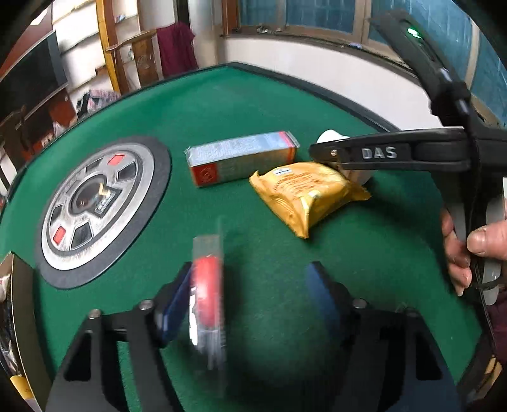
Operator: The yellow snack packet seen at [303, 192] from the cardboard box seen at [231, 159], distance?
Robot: 0.063 metres
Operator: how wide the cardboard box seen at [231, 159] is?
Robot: 0.036 metres
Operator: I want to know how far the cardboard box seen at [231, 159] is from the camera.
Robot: 0.148 metres
